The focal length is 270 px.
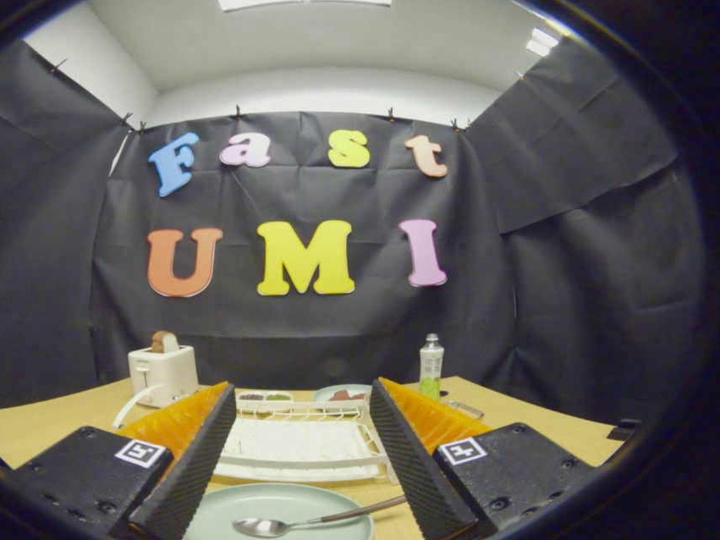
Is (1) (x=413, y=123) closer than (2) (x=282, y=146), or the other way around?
(2) (x=282, y=146)

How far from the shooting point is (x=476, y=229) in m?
1.135

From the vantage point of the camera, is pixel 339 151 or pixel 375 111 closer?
pixel 339 151

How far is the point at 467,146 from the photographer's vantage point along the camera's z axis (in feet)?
4.100

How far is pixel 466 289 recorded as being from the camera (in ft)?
3.572

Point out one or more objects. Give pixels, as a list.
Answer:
- round green plate (262, 500)

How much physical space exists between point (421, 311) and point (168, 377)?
0.885m

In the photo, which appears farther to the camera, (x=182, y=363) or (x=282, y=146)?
(x=282, y=146)

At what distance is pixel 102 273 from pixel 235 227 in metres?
0.619

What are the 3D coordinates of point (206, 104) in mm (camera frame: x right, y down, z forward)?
(-895, -1243, 1212)

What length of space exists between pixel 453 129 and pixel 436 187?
52.7cm

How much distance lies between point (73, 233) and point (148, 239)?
1.176 feet

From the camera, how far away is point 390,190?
3.746 ft

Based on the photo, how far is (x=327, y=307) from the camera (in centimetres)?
96.2

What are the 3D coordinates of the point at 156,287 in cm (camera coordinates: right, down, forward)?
(-75.3, 7.2, 81.0)

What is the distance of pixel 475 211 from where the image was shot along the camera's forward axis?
1157mm

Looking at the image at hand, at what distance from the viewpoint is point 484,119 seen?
43.39 inches

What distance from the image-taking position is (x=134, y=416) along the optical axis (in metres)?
0.339
